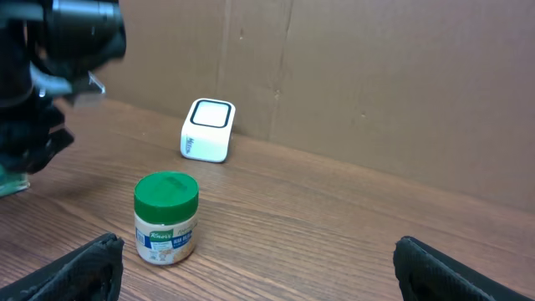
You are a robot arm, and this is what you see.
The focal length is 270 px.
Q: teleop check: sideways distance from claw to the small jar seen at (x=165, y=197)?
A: 3.9 inches to the left
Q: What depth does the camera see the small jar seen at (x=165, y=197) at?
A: 10.5 inches
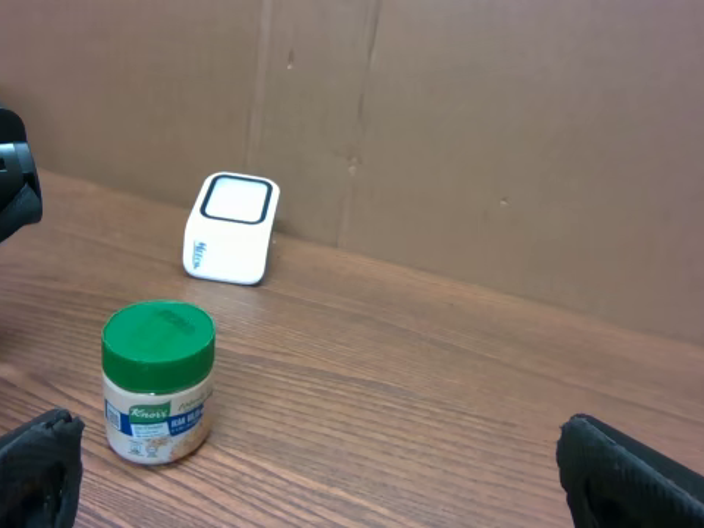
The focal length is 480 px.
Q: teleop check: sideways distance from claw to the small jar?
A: 3.9 inches to the left
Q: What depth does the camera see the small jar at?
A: 10.5 inches
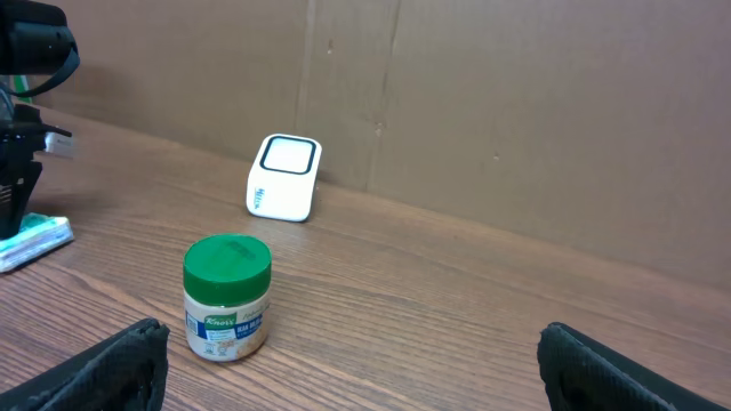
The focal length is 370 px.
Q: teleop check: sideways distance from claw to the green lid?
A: 3.9 inches to the left
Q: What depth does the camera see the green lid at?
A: 10.5 inches
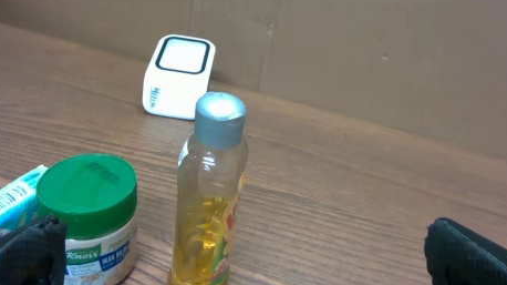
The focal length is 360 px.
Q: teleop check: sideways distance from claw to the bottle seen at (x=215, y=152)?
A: 1.0 inches to the left
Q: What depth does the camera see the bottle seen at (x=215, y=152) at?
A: 8.5 inches
